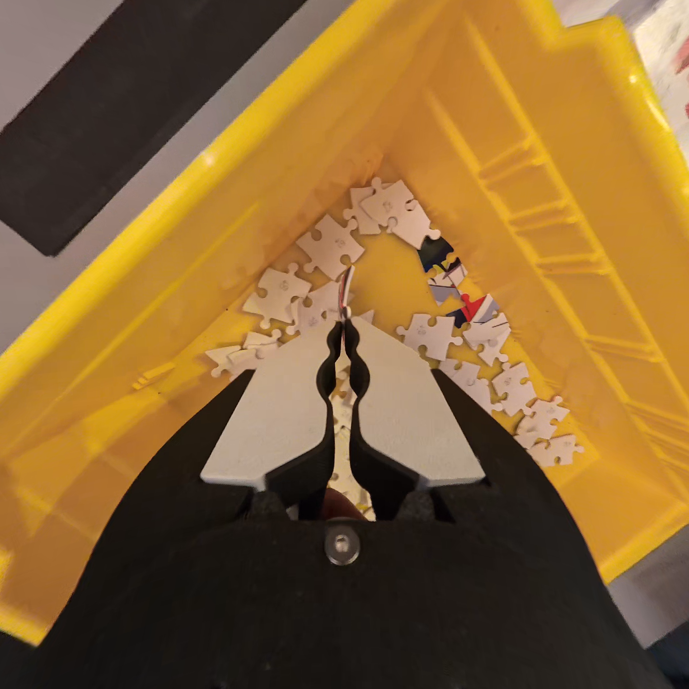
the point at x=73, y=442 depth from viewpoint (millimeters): 116
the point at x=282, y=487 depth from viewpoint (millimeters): 66
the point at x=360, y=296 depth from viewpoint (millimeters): 170
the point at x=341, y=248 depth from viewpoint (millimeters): 160
